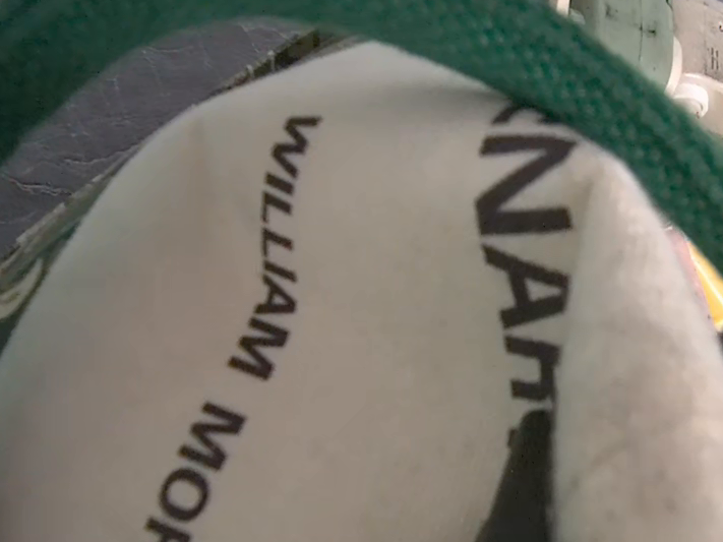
Operator: In terms of distance from the camera, by what margin does pixel 473,239 exceed pixel 682,475 in inches? A rough figure will do. Number only.
Robot: 1
Operator: What's the distance to pixel 637,397 from the camera position in inches? A rough figure will do. Number only.
Robot: 3
Operator: How long would a straight line from pixel 461,225 to pixel 638,205 be in inches? A rough figure will do. Number only.
Robot: 1
Operator: Guess how far pixel 672,188 is from the lens. Answer in inches. A rough figure will do. Number only.
Robot: 3
Operator: Let me know the depth of pixel 638,205. Answer in inches. A rough figure will do. Number only.
Robot: 3
